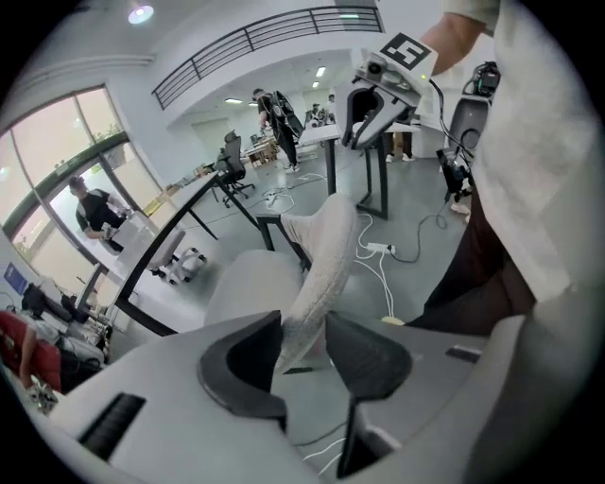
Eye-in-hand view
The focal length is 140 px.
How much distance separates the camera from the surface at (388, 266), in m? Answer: 0.902
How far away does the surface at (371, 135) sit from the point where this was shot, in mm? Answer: 147
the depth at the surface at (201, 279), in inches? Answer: 51.9
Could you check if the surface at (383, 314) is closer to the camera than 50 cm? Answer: No
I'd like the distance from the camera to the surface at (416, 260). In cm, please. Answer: 85.5
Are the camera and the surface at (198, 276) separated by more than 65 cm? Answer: Yes
